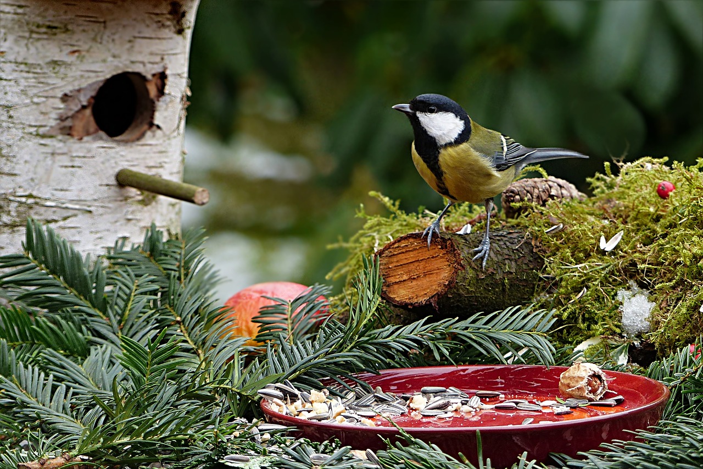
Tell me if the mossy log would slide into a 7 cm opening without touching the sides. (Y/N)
Y
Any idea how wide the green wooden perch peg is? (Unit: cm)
about 1.2 cm
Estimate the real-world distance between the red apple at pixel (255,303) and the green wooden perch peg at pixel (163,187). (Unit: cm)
about 11.1 cm
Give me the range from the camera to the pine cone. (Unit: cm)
about 75.9 cm
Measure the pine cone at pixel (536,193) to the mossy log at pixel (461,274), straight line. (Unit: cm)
about 10.9 cm
